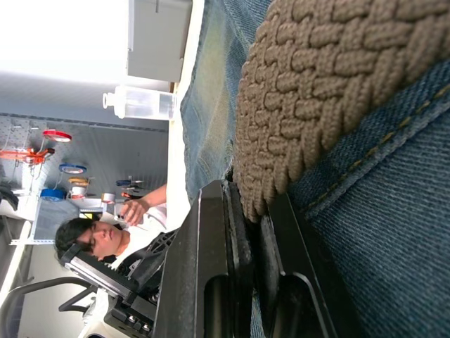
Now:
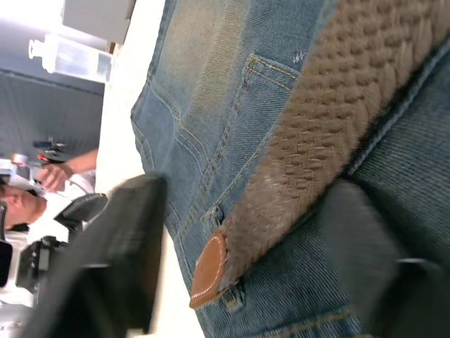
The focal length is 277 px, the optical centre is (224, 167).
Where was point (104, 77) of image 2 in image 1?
[167, 114]
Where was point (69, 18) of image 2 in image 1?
[133, 69]
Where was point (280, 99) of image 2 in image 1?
hidden
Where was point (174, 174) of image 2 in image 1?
hidden
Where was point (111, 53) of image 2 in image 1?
[171, 92]
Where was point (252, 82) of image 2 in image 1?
hidden
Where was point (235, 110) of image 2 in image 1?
hidden
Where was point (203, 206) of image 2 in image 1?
hidden
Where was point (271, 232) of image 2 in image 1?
hidden
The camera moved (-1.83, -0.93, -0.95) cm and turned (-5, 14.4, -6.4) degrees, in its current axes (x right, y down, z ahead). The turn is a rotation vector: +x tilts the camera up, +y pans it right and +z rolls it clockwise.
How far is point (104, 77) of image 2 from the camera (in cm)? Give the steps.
In image 1: (167, 114)
Lens distortion: small
Corrected for the turn = (167, 114) rotated by (5, -14.4, 6.4) degrees = (95, 72)
Disparity in x = 95 - 104 = -9 px, too small to triangulate
Depth by eye ≈ 71.0 cm
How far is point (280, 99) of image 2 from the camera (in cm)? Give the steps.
In image 1: hidden, so can't triangulate
Depth by eye ≈ 12.9 cm
